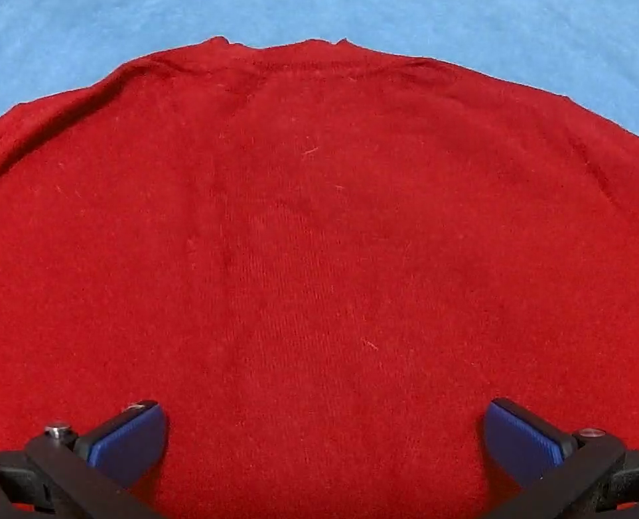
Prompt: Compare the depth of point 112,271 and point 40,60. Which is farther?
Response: Point 40,60

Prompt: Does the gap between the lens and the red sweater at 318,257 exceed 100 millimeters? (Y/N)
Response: Y

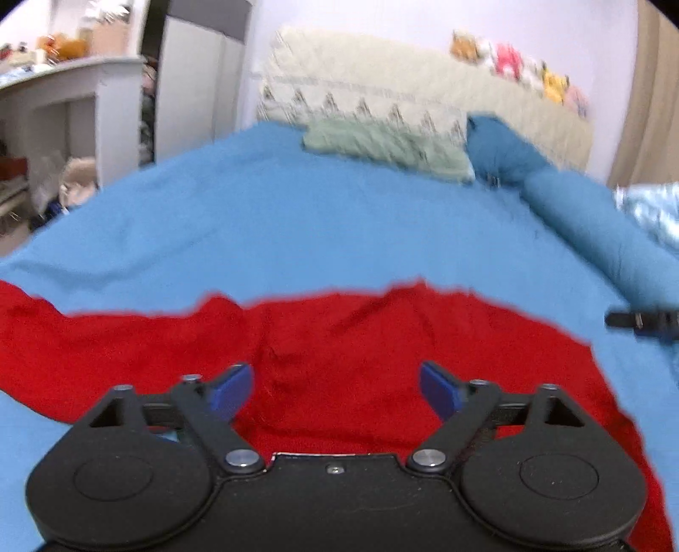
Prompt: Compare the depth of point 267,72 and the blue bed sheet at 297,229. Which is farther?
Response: Point 267,72

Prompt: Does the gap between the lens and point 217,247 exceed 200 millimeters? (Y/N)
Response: Y

